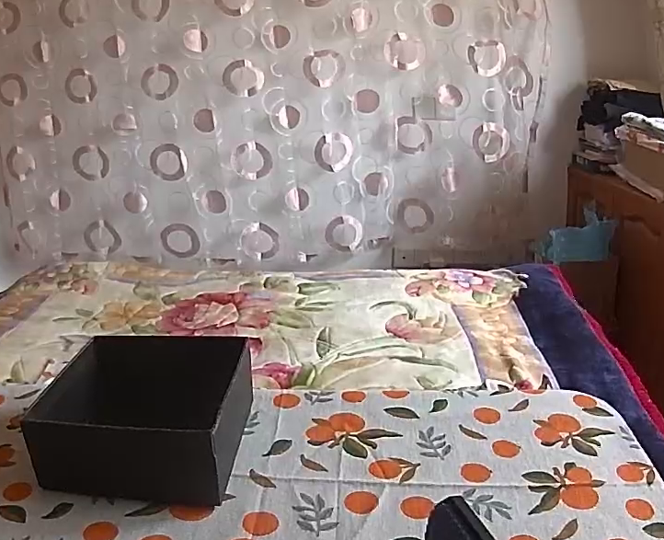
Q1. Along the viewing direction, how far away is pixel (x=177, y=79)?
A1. 80.6 inches

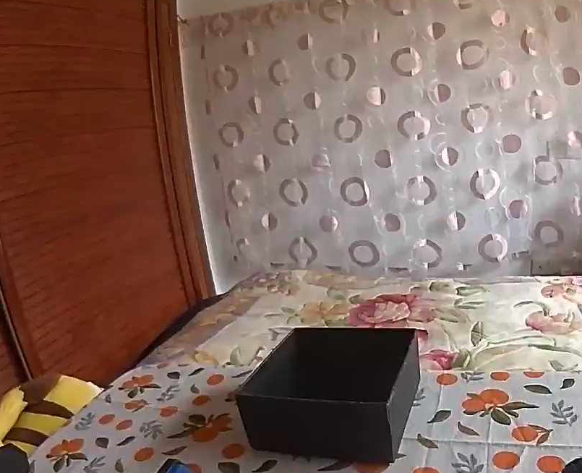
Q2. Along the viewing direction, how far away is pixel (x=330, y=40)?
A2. 83.2 inches

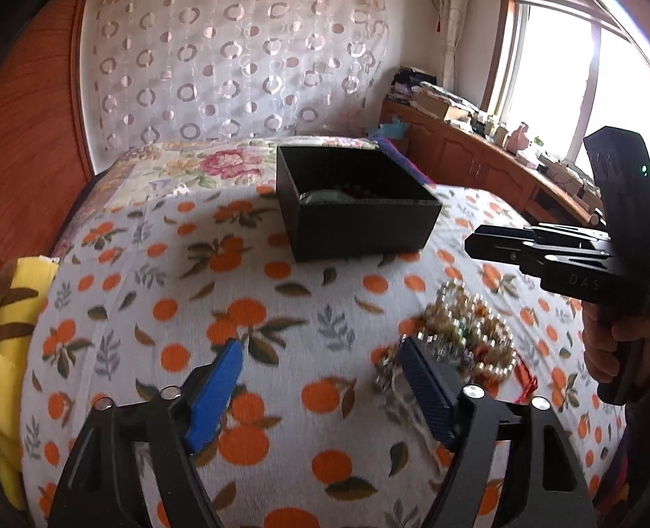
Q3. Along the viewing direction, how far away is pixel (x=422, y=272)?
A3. 8.8 inches

